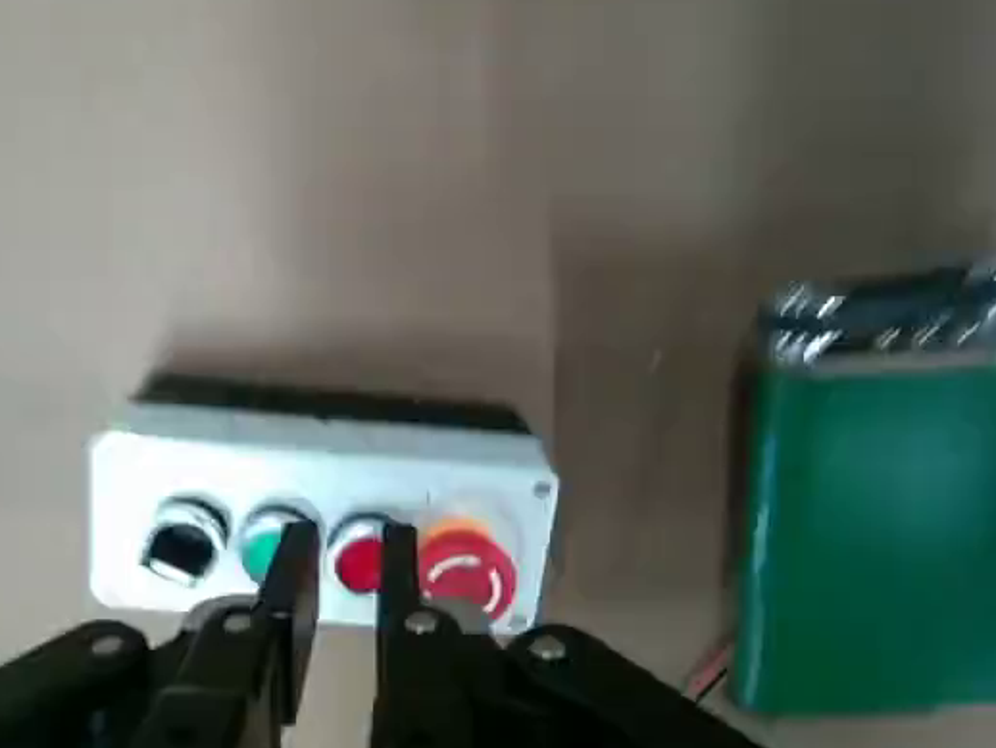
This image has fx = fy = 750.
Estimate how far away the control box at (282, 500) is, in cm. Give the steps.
Real span ≈ 17.2 cm
Endpoints: (88, 486), (554, 521)
Span in pixels = √((554 - 88)² + (521 - 486)²) = 467 px
Depth = focal length · real span / span in pixels = 750 · 17.2 / 467 = 27.6 cm
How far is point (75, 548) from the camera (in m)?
0.35
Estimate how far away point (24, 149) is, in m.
0.30
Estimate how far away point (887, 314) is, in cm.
28.4
